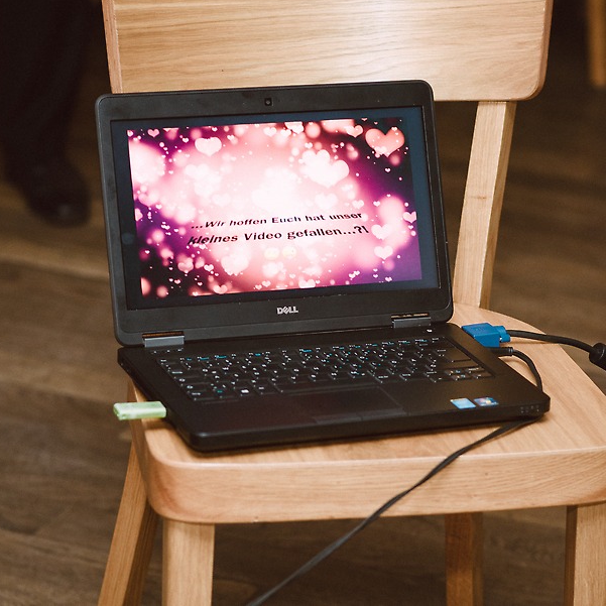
Let's figure out how wide the screen bezel seen at [277, 301] is. Use m. Answer: 0.30
The keyboard seen at [318, 367] — real length? Use m. Answer: 0.26
What does the laptop seen at [289, 265] measure across? Use m. Answer: 0.36
